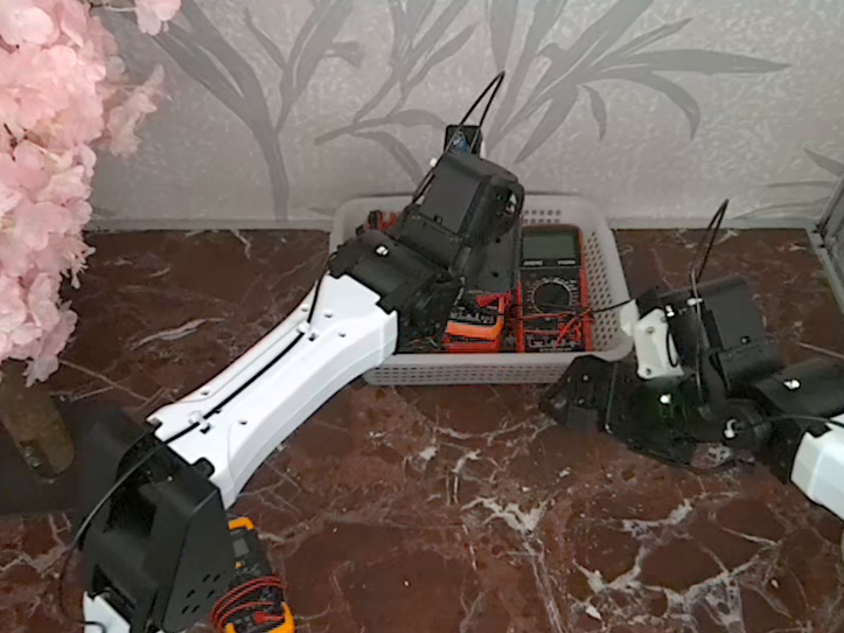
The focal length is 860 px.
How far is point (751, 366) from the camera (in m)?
0.634
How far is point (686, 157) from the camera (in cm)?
119.6
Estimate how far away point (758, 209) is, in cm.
127.0
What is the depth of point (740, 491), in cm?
97.3
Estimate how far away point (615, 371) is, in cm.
73.2
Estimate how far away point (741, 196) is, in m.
1.249
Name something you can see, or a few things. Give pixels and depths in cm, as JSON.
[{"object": "tree trunk base plate", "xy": [40, 419], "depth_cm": 90.6}]
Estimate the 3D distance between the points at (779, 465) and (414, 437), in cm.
49.5
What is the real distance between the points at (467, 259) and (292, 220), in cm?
60.7
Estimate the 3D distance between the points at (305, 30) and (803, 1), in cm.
59.2
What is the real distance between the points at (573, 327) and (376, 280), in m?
0.447
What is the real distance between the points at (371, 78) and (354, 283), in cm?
54.9
